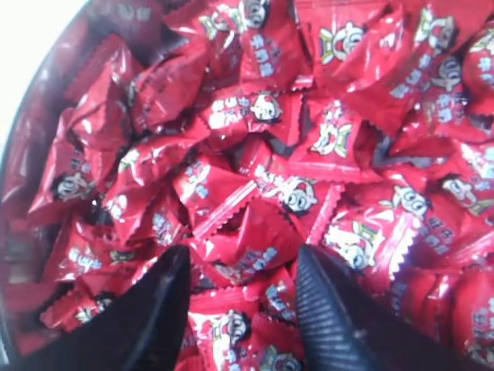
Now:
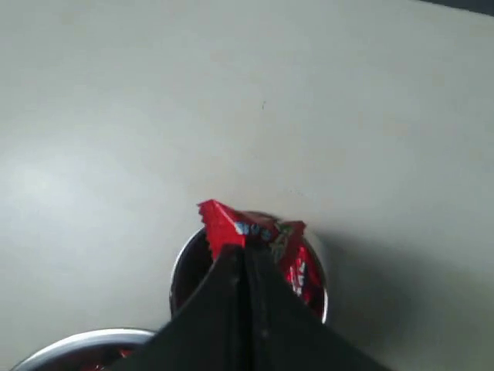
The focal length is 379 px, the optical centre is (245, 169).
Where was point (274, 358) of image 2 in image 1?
on the gripper
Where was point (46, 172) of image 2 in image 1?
out of view
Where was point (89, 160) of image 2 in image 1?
out of view
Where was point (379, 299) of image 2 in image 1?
out of view
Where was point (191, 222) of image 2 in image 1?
out of view
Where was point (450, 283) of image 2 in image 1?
out of view
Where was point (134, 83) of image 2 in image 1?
out of view
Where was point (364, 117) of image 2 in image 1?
out of view
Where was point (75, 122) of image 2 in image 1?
out of view
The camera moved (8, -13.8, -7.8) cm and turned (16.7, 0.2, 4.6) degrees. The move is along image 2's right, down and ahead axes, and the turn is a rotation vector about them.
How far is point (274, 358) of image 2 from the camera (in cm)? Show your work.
Match in image 1: it moves with the camera, so can't triangulate
Depth ~ 6.1 cm
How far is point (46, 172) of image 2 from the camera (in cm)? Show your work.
Match in image 1: out of view, so can't triangulate
Depth ~ 28.8 cm
